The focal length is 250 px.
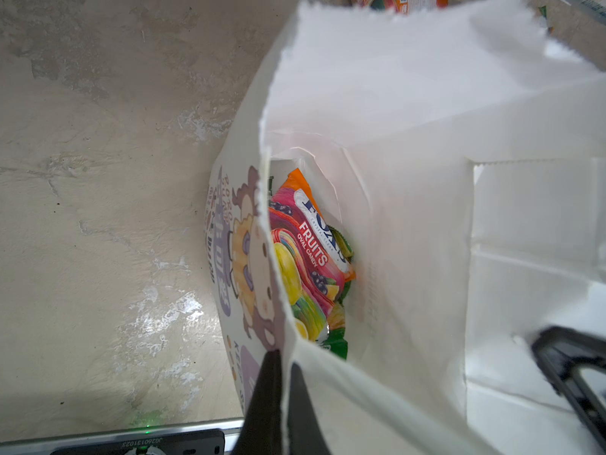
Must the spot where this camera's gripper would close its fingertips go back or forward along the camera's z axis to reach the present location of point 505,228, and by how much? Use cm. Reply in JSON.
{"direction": "forward", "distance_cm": 4.7}

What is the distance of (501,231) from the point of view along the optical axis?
0.470 ft

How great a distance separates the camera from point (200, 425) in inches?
13.03

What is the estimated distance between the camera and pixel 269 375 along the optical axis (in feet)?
0.257

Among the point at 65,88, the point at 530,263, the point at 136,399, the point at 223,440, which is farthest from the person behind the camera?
the point at 223,440

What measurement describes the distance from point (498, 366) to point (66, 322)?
1.300 feet

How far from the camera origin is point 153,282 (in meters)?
0.296

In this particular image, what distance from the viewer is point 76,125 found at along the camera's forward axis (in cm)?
25.4

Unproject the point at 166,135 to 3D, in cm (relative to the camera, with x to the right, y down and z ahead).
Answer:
(-16.5, -10.3, 28.8)

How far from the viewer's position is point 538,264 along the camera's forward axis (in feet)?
0.439

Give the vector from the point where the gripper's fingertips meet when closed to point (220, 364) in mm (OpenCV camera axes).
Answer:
(-102, 123, 240)

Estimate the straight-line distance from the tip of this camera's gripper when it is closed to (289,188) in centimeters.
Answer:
17.3

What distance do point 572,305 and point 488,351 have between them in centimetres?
5.3

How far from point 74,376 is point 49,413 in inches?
1.78

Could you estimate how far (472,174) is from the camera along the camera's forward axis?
0.466ft

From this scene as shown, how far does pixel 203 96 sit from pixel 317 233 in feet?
0.702

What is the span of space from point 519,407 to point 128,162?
385 mm

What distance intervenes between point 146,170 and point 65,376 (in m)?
0.240

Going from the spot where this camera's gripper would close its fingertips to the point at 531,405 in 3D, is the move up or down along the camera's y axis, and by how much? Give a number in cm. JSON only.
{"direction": "down", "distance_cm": 4.6}

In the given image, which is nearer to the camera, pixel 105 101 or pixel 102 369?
pixel 105 101

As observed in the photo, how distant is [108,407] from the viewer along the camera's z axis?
29.0 cm

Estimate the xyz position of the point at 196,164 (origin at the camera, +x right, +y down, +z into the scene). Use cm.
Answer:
(-13.4, -7.3, 30.2)

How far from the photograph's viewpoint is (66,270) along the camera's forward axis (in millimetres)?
262

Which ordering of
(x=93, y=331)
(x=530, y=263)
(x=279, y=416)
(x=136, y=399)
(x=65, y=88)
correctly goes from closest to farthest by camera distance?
1. (x=279, y=416)
2. (x=530, y=263)
3. (x=65, y=88)
4. (x=93, y=331)
5. (x=136, y=399)

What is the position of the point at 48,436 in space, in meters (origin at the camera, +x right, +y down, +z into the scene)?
(-0.293, 0.226, 0.271)

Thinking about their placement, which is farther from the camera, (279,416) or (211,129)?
(211,129)

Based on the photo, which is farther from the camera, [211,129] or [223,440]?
[223,440]
